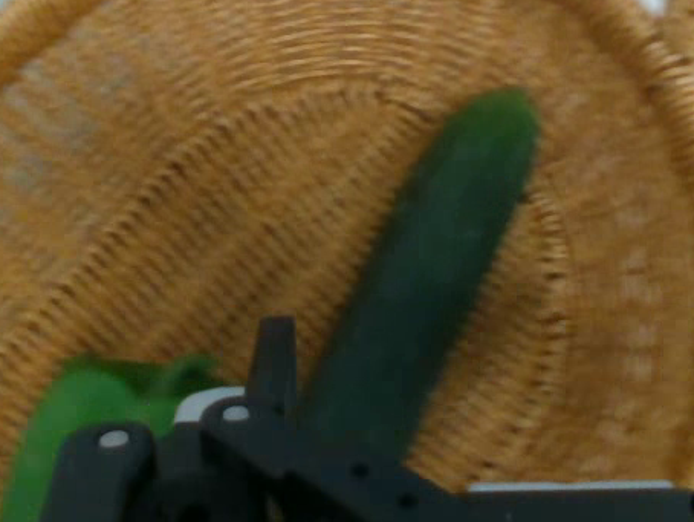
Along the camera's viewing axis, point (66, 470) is 4.8 inches out.
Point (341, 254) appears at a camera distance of 13.1 inches.
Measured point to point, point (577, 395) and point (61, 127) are 7.9 inches apart.
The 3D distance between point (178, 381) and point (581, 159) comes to 6.1 inches.
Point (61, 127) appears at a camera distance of 12.8 inches.
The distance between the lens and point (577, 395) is 12.3 inches.
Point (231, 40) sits 13.2 inches from the camera.
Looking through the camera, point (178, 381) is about 11.8 inches away.
